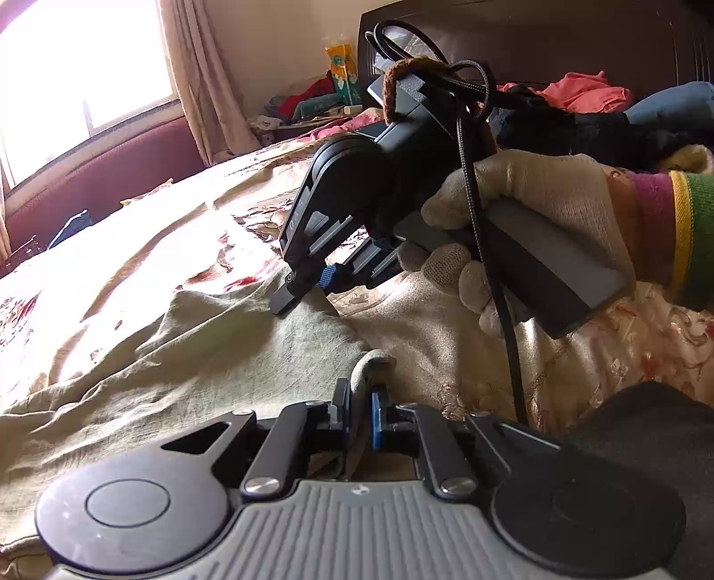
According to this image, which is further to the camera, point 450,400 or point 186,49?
point 186,49

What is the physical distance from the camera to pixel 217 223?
1.630 ft

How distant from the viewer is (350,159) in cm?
16.1

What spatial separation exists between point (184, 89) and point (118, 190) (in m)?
0.73

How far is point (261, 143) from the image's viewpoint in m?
1.82

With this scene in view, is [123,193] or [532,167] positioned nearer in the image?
[532,167]

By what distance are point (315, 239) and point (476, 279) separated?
0.340ft

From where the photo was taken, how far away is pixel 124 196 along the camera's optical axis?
154.1cm

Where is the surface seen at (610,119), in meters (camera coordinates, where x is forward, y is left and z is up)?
(0.400, -0.462, 0.350)

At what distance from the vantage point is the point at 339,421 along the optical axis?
10.3cm

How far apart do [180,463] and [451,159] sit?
17.3 cm

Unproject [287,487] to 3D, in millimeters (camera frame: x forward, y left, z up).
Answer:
(61, 15, -36)

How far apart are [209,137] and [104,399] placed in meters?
1.99

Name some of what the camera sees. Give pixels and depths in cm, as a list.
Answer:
- olive-green pants (188, 347): 23.9 cm

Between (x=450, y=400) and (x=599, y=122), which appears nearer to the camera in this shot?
(x=450, y=400)

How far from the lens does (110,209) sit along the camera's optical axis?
1.50 metres

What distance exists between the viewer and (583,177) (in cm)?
11.5

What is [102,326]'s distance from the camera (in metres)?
0.33
